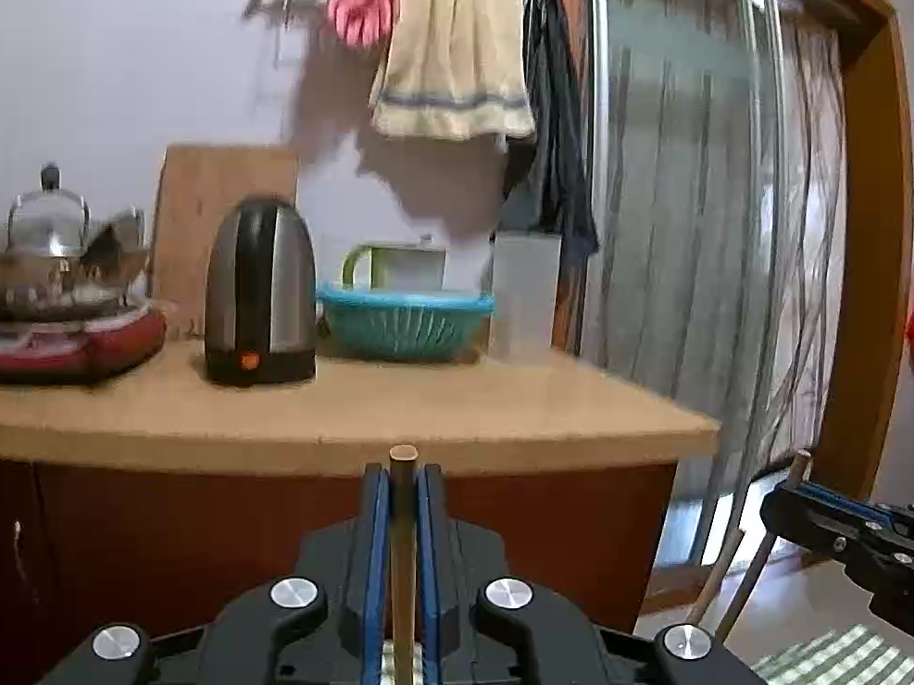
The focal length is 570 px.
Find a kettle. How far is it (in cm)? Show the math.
Position in the image: (262, 273)
Edges: (259, 383), (263, 196)
Size in pixels = sqrt((263 - 259)**2 + (383 - 196)**2) = 187 px
Actual size ~ 21.8 cm
Distance = focal length * actual size / size in pixels = 570 * 21.8 / 187 = 66.4 cm
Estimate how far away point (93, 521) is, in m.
0.50
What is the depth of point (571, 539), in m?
0.61
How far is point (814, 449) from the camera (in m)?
1.78
